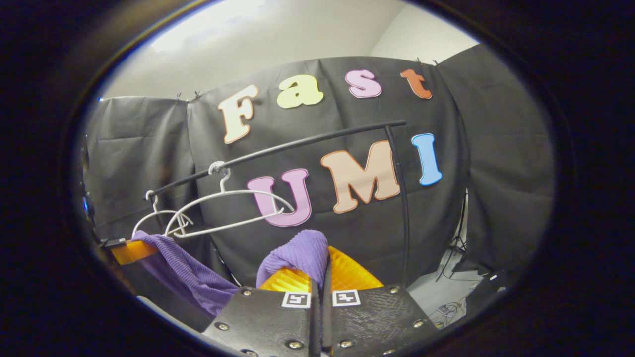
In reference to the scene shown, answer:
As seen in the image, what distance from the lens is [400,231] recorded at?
0.73 meters

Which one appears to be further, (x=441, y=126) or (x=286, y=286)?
(x=441, y=126)

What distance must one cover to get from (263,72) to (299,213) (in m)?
0.98

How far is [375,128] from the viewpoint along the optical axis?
1.324 ft

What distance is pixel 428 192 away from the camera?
2.320 ft

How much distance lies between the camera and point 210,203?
2.377 ft

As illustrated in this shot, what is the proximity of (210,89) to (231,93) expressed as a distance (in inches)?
9.78

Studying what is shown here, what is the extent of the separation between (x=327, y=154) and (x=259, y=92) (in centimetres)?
57.4

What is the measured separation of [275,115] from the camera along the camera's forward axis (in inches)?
28.58

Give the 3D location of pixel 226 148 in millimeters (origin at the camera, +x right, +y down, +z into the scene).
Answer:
(-501, -212, 740)

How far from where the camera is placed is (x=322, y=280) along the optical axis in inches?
3.35

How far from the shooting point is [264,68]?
74.9cm

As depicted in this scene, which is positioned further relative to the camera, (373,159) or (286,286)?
(373,159)

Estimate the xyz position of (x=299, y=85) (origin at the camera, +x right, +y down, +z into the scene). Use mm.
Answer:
(-102, -599, 710)

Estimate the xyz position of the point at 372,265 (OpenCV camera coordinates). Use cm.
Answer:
(30.0, 52.7, 73.6)

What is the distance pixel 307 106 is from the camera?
722mm

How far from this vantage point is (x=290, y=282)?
0.08 metres

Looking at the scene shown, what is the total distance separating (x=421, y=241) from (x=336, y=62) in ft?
4.35

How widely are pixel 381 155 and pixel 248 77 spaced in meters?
0.97

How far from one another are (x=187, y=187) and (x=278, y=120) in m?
0.62
